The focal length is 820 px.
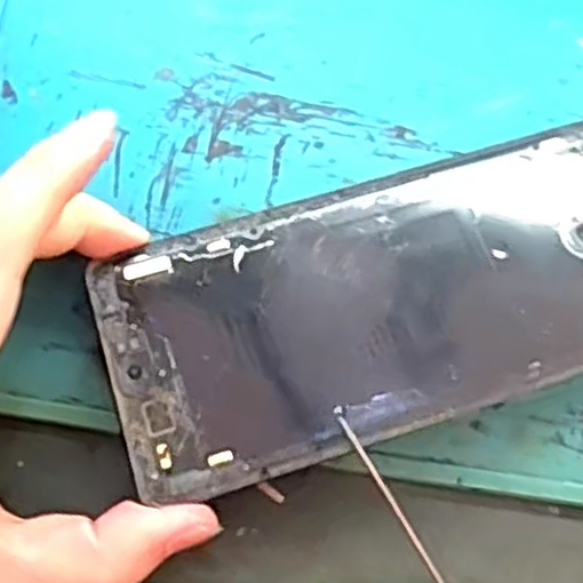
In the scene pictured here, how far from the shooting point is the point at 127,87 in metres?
0.264

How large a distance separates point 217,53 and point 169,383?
0.373 ft

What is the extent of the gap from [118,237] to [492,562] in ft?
0.457

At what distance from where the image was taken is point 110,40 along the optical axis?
26.8cm

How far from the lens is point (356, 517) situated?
24.0cm

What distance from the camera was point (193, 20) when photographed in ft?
0.890

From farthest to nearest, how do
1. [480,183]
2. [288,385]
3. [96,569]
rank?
1. [480,183]
2. [288,385]
3. [96,569]

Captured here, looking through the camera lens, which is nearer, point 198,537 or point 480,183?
point 198,537

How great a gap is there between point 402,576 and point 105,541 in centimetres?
8.4

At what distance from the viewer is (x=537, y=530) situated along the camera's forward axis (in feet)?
0.796

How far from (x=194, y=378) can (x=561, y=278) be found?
0.357 feet

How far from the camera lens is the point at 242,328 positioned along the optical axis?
0.231 m

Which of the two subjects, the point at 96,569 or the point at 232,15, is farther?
the point at 232,15

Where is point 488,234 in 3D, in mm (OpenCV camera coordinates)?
(58, -17, 246)

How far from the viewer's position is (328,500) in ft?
0.791

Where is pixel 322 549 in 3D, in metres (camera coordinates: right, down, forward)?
(0.009, 0.071, 0.238)

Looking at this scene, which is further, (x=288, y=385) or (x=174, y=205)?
(x=174, y=205)

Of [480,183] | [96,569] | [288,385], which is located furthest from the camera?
[480,183]

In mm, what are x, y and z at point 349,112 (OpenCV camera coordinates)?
(19, -58, 266)

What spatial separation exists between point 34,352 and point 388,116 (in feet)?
0.436

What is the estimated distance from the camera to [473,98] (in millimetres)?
269

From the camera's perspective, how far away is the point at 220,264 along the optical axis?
0.783 ft
